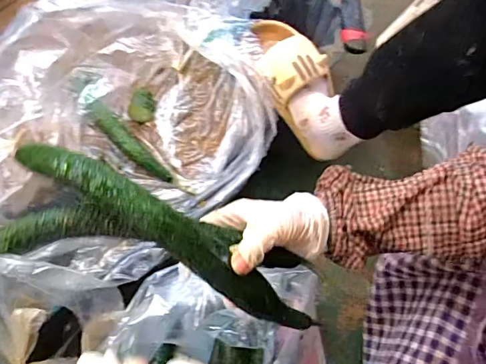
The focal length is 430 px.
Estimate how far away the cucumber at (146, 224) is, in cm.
36.5
